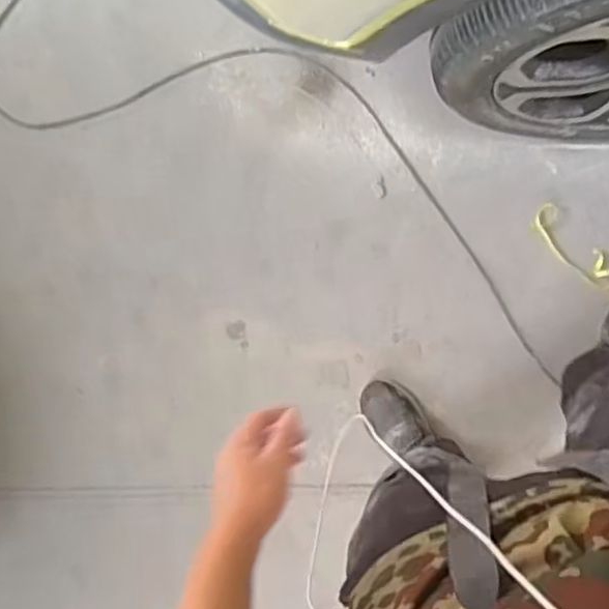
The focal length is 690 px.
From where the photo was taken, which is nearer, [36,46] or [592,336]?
[592,336]

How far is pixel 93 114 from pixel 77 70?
0.095 metres

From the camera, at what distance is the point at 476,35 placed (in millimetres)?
874

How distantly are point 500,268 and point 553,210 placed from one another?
5.59 inches

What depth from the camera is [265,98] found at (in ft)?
4.419

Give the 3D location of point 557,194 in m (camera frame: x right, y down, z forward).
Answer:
(0.470, -0.205, 1.281)

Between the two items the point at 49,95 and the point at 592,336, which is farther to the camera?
the point at 49,95

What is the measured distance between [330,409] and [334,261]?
0.938 feet

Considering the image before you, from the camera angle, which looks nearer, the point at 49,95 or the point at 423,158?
the point at 423,158

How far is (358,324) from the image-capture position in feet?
4.385

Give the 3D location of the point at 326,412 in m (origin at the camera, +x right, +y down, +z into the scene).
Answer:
(0.042, 0.205, 1.306)

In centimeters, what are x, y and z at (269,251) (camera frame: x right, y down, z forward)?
(-6.8, -10.4, 135.8)

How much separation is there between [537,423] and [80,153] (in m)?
1.047

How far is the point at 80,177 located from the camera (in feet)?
4.717

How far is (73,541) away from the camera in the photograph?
1.474m

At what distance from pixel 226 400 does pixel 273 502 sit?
801 mm

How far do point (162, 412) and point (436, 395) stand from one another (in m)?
0.531

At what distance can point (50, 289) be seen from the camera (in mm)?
1420

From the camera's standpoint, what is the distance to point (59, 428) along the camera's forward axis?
1.409 m

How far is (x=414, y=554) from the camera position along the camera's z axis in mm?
535

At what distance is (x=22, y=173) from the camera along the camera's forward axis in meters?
1.472
